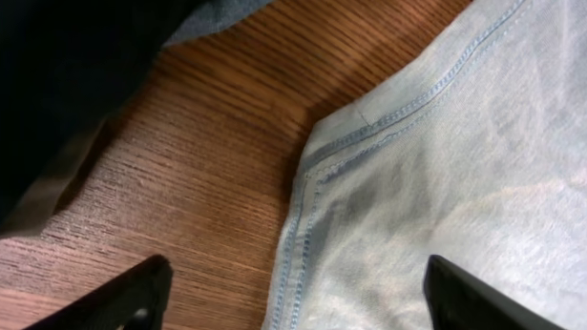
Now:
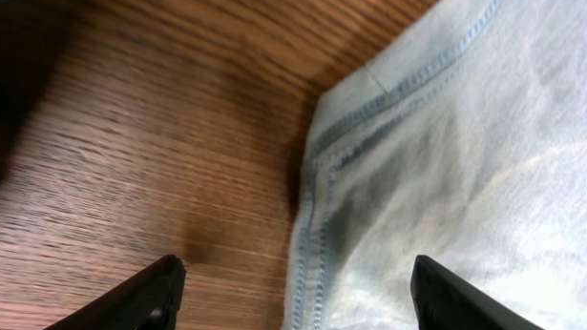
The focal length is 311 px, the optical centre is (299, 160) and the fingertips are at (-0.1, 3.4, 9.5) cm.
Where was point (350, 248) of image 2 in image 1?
[329, 254]
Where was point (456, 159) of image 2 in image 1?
[424, 187]
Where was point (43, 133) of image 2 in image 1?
[113, 163]
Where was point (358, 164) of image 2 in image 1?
[341, 181]
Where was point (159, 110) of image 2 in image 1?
[204, 151]
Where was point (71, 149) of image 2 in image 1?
[131, 176]
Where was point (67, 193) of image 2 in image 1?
[122, 210]
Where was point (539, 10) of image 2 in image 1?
[495, 76]
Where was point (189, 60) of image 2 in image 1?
[230, 116]
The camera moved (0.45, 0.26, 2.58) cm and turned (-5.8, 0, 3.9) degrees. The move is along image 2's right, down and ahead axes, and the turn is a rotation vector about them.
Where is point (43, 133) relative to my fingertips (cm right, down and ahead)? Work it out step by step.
In image 1: (113, 163)
Lens distortion: small
Without the rotation = (113, 163) rotated by (5.8, 0, -3.9) degrees = (112, 144)
Parallax in x = 112 - 43 = 69 px
Pixels from centre = 112 - 299 = -187 px
Depth = (focal length · move right - pixels from centre · move ahead) / parallax = (311 · 0.45 - (-187) · 2.58) / 69 = (139.95 - (-482.46)) / 69 = 622.41 / 69 = 9.0 cm
Right of the camera = (x - centre x) · depth / focal length = (43 - 299) · 9.0 / 311 = -7.4 cm
Down from the camera = (y - centre y) · depth / focal length = (133 - 160) · 9.0 / 311 = -0.8 cm
From the fingertips = (right, down, depth) - fingertips = (-7.4, -0.8, 9.0) - (-0.1, 3.4, 9.5) = (-7.3, -4.2, -0.5) cm
Between the fingers? no
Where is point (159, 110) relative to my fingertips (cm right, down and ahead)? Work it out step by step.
In image 1: (204, 151)
Lens distortion: small
Without the rotation = (204, 151) rotated by (5.8, 0, -3.9) degrees = (202, 126)
Parallax in x = 202 - 159 = 43 px
Pixels from centre = 202 - 299 = -97 px
Depth = (focal length · move right - pixels from centre · move ahead) / parallax = (311 · 0.45 - (-97) · 2.58) / 43 = (139.95 - (-250.26)) / 43 = 390.21 / 43 = 9.1 cm
Right of the camera = (x - centre x) · depth / focal length = (159 - 299) · 9.1 / 311 = -4.1 cm
Down from the camera = (y - centre y) · depth / focal length = (110 - 160) · 9.1 / 311 = -1.5 cm
From the fingertips = (right, down, depth) - fingertips = (-4.1, -1.5, 9.1) - (-0.1, 3.4, 9.5) = (-4.0, -4.9, -0.4) cm
Between the fingers? no
